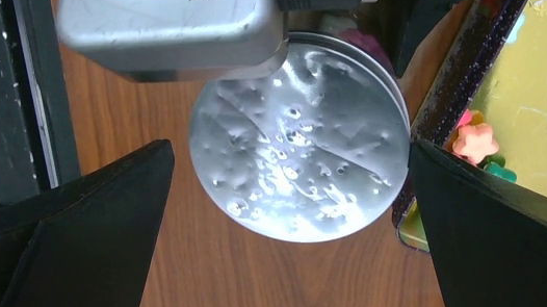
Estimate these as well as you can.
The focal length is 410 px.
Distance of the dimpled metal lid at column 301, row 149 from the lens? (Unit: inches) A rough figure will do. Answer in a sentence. In camera coordinates, the dimpled metal lid at column 301, row 149 has a depth of 6 in.
